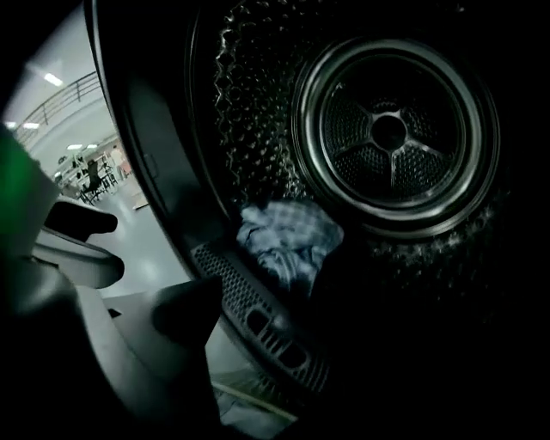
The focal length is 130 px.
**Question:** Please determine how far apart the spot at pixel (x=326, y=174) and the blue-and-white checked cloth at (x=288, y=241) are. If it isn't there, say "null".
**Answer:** They're about 0.33m apart.

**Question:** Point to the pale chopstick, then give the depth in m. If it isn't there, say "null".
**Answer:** null

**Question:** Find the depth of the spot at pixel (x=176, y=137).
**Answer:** About 0.13m from the camera.

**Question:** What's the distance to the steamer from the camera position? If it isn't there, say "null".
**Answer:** null

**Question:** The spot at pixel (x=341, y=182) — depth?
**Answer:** The camera is 0.40m from the spot at pixel (x=341, y=182).

